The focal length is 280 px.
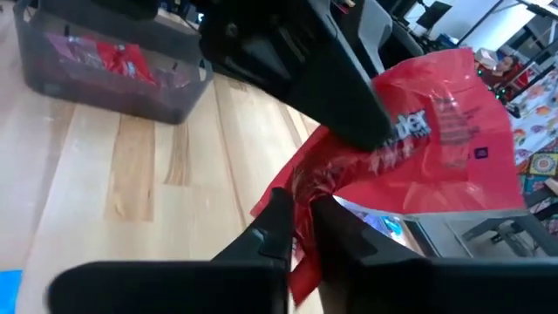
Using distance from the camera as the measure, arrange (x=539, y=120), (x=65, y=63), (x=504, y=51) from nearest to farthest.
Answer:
(x=65, y=63), (x=504, y=51), (x=539, y=120)

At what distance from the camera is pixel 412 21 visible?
14.385ft

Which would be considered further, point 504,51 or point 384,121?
point 504,51

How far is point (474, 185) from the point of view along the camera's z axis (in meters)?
0.10

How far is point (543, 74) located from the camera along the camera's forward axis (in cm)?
349.2

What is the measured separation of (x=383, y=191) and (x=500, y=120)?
49 mm

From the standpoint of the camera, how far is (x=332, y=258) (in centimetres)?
7.3

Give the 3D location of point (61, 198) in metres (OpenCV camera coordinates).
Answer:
(-0.190, 0.038, 0.245)

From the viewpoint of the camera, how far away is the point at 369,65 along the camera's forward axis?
0.375ft

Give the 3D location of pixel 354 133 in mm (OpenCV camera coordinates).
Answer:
(27, -8, 100)

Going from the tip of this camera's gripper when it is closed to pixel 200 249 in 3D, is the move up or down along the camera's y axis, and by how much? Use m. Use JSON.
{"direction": "down", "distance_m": 0.076}

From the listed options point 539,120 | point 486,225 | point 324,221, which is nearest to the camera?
point 324,221

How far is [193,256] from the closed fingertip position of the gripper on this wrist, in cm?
20.6

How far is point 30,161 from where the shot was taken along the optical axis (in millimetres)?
252

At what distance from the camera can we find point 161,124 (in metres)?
0.37

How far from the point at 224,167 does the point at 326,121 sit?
11.60 inches

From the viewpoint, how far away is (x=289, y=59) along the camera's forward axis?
0.10m

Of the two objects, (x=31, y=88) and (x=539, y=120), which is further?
(x=539, y=120)

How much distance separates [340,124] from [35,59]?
33.2 centimetres

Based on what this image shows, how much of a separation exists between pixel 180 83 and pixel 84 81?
0.335 feet

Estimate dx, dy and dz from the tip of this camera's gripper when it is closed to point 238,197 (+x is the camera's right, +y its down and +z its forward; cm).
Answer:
(-6.1, 3.4, 24.8)

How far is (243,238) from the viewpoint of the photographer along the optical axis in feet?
0.22

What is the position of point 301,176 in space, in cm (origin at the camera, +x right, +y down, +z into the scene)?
(0.8, 0.8, 10.4)

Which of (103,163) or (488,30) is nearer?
(103,163)

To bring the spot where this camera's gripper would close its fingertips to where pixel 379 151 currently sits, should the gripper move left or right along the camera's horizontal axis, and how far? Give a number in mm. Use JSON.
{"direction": "right", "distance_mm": 27}

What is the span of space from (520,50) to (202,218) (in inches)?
187.43

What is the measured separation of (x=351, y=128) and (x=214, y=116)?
0.37m
